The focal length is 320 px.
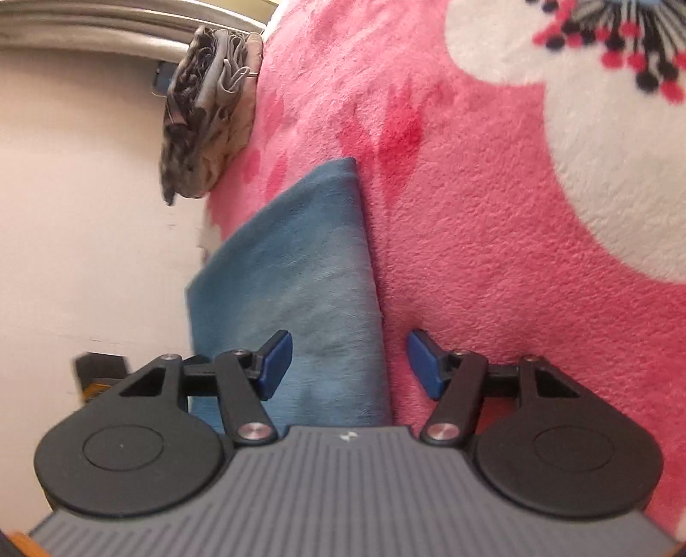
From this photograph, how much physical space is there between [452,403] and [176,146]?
1.630ft

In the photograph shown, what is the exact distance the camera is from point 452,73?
128mm

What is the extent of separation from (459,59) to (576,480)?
16.7 centimetres

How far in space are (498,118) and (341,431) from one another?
0.124 meters

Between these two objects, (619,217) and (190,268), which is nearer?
(619,217)

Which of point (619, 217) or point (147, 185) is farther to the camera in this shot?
point (147, 185)

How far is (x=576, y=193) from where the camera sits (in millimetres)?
84

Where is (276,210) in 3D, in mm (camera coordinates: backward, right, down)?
(-194, -46, -43)

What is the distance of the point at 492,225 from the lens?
0.111 m

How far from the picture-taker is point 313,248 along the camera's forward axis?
0.171 metres

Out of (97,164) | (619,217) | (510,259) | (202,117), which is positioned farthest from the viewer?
(97,164)

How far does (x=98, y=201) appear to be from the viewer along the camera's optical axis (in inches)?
37.78

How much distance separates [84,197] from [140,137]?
369 mm

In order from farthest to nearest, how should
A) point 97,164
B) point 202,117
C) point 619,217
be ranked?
1. point 97,164
2. point 202,117
3. point 619,217

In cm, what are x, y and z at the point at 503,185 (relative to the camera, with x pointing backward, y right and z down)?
(-10.7, 5.7, -3.5)

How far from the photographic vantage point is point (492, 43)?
0.108 meters

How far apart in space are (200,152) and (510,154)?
45.1 centimetres

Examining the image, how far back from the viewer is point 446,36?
0.425 ft

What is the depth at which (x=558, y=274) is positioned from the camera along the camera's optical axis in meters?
0.089

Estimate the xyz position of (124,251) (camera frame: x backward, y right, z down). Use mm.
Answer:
(-1029, -882, -106)

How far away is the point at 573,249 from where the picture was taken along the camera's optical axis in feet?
0.279

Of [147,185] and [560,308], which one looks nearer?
[560,308]

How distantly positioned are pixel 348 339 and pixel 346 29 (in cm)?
24.4
